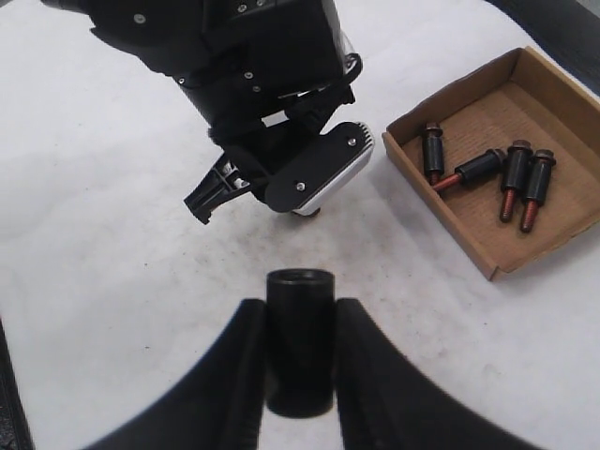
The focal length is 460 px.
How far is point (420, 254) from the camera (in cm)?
40.3
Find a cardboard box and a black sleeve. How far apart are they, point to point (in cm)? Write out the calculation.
Cardboard box: at (440, 217), depth ≈ 39.7 cm
Black sleeve: at (300, 352), depth ≈ 10.8 cm
Difference across the image ≈ 12.3 cm
Depth difference = 39.7 - 10.8 = 28.9 cm
Total distance = √(difference across the image² + depth difference²) = √(12.3² + 28.9²) = 31.4 cm
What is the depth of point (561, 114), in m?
0.419
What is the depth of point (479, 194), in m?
0.412
